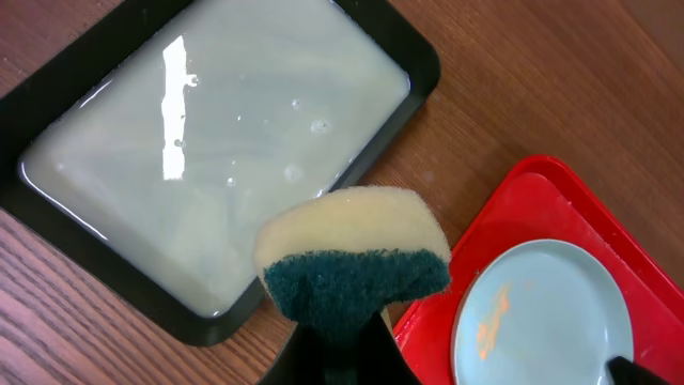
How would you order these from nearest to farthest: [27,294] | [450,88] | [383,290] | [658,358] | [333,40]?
1. [383,290]
2. [27,294]
3. [333,40]
4. [450,88]
5. [658,358]

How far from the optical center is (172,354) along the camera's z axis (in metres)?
0.237

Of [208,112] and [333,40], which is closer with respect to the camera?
[208,112]

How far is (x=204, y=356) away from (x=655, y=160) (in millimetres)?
480

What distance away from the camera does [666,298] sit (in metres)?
0.348

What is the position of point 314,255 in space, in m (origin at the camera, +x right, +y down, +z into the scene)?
(-0.006, 0.013, 0.073)

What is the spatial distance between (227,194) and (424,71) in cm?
18.1

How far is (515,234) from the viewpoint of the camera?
12.40 inches

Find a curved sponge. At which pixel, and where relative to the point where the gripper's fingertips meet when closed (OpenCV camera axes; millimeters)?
(353, 251), offset (3, -21, -22)

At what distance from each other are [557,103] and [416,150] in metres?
0.168

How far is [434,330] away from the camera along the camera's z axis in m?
0.286

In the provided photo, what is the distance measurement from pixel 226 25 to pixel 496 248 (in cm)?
29.3

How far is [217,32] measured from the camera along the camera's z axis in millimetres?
264

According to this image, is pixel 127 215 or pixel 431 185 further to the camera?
pixel 431 185

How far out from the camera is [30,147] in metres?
0.225

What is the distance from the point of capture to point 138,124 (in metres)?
0.243

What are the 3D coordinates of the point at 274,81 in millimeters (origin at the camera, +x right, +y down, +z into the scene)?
(-53, -87, 271)

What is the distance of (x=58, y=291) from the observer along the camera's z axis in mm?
224
